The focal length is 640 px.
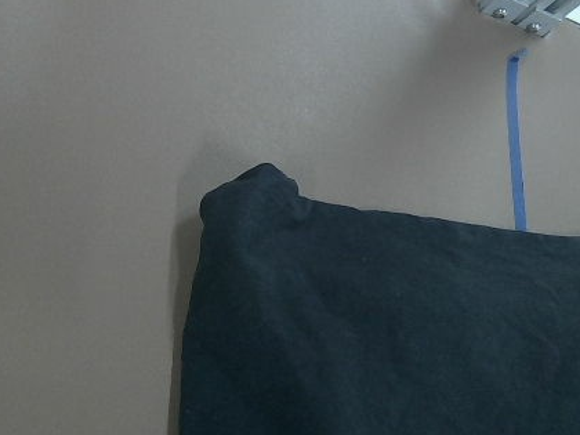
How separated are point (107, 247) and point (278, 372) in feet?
0.327

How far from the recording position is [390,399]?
0.331 metres

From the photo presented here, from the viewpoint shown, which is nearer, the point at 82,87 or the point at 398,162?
the point at 82,87

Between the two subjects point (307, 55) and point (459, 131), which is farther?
point (459, 131)

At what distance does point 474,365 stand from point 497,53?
233 mm

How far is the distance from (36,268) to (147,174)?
0.070 metres

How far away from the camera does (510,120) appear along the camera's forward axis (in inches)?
17.63

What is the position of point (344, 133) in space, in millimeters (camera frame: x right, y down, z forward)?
(33, -51, 385)

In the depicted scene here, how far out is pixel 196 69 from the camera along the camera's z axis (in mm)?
356

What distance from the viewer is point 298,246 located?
342mm

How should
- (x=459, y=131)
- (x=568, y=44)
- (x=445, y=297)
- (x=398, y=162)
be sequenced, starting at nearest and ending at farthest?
(x=445, y=297), (x=398, y=162), (x=459, y=131), (x=568, y=44)

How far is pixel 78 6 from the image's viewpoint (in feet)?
1.110

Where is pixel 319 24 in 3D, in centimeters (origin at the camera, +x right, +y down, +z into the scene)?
(1.9, -12.1, 40.3)

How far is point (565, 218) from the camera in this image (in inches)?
17.39

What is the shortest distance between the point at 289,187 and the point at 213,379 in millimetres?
108

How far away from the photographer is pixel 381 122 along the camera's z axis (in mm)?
399

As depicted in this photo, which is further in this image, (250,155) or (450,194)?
(450,194)

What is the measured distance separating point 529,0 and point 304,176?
0.733 feet

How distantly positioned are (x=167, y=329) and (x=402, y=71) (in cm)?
22.9

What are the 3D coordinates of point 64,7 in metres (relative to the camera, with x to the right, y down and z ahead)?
(-0.116, -0.108, 0.335)

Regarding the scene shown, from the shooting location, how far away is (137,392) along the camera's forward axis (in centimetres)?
29.0

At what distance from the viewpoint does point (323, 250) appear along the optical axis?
0.349 meters

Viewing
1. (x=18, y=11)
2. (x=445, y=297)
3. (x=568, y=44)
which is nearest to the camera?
(x=18, y=11)
